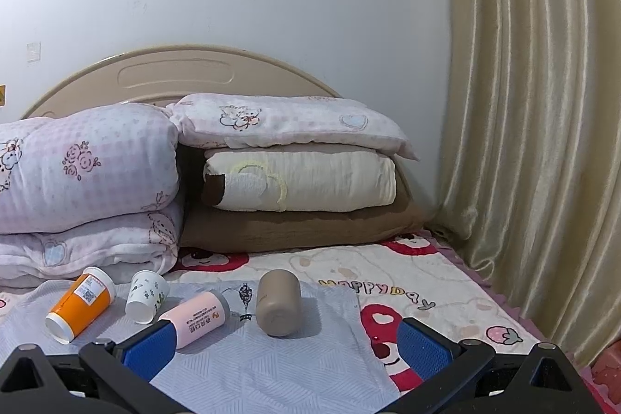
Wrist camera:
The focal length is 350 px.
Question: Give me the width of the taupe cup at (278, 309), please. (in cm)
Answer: That'd be about 7.7cm.

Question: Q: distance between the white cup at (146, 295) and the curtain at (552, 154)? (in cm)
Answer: Roughly 106.8cm.

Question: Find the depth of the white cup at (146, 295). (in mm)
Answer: The white cup at (146, 295) sits about 562mm away.

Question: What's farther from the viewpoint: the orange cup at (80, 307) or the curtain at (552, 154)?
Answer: Farther: the curtain

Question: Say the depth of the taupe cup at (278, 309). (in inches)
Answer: 21.1in or so.

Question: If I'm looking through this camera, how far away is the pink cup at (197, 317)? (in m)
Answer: Around 0.519m.

